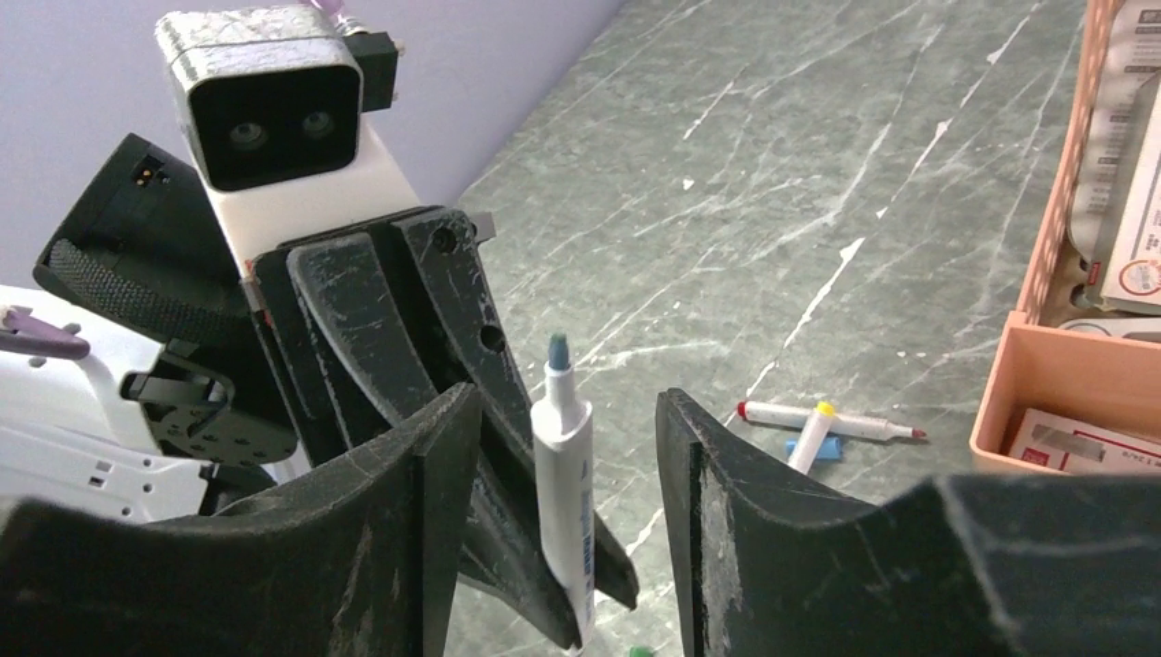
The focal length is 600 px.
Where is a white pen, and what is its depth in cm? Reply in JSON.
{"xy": [562, 411], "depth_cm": 12.5}
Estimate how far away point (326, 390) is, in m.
0.169
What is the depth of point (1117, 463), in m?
0.273
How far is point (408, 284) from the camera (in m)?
0.172
